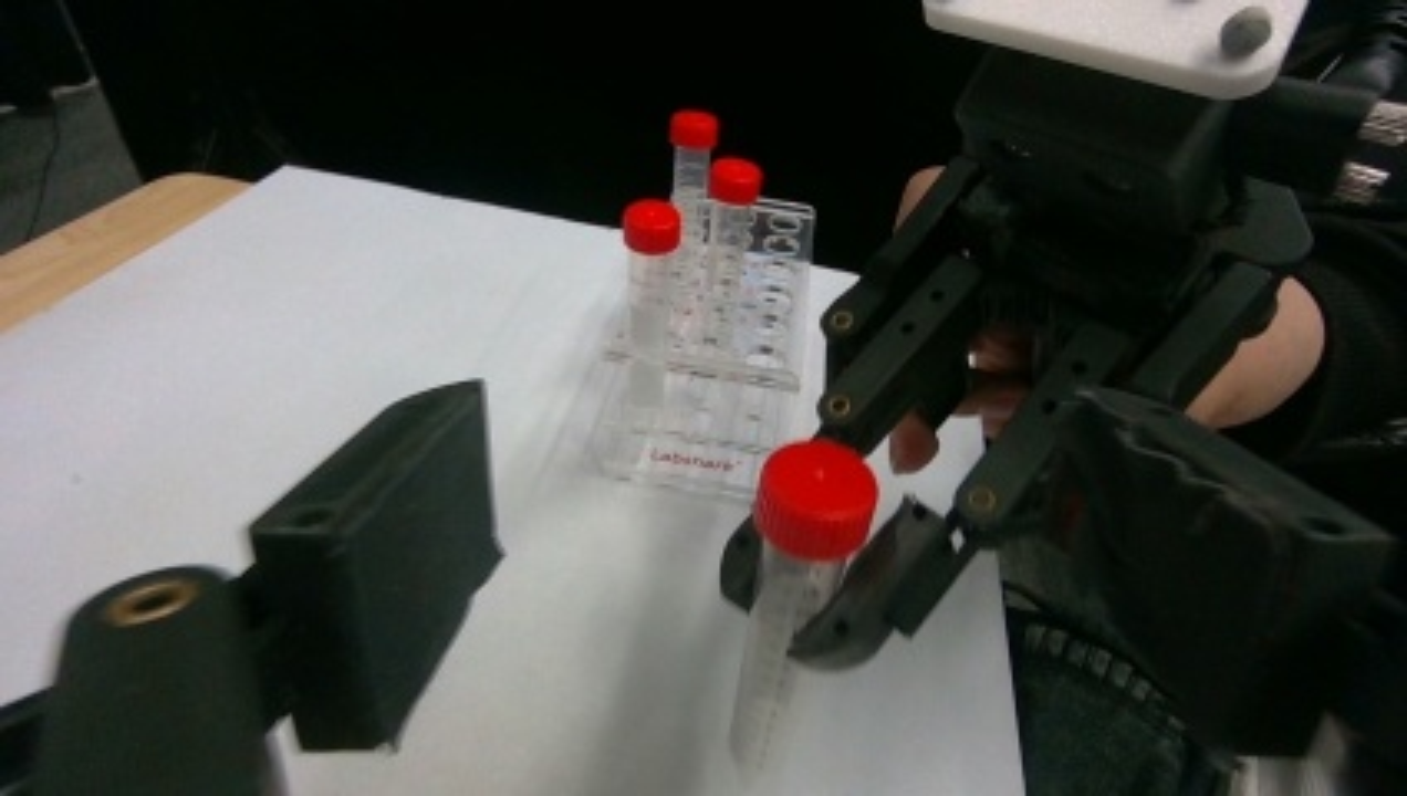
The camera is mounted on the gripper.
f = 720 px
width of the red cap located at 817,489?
Approx. 2.0 centimetres
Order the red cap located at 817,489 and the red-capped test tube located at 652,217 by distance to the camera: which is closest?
The red cap
